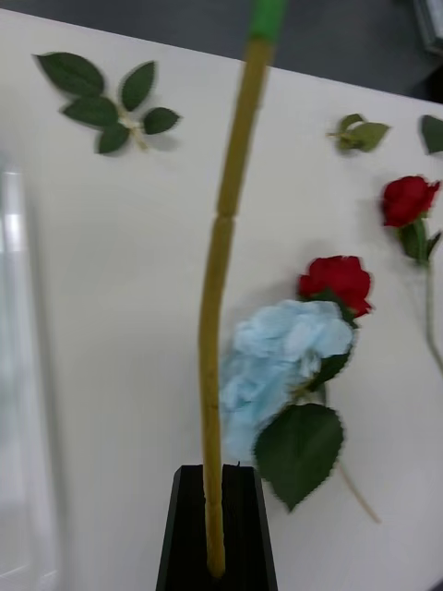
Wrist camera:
1. How much distance separates the camera from point (427, 462)?
The estimated depth of point (427, 462) from the camera is 486 mm.
2. I want to know how far point (147, 288) is from the camera.
From where the picture was taken, point (147, 288) is about 371 mm away.
3. is point (233, 29) nearer to camera compared to point (352, 311)
Return a boolean.
False
4. What's the distance between point (147, 288) and point (375, 463)?
The 3D distance between point (147, 288) and point (375, 463) comes to 353 mm.
5. What's farther from the viewpoint: point (375, 463) or point (405, 45)?
In this photo, of point (375, 463) and point (405, 45), the more distant one is point (405, 45).
6. What's the distance to point (373, 1) from the camera position?
Seen from the camera, point (373, 1) lies at a depth of 2094 mm.
7. How far does point (427, 462) sit from point (373, 1)?
The distance from point (373, 1) to point (427, 462) is 2601 mm.
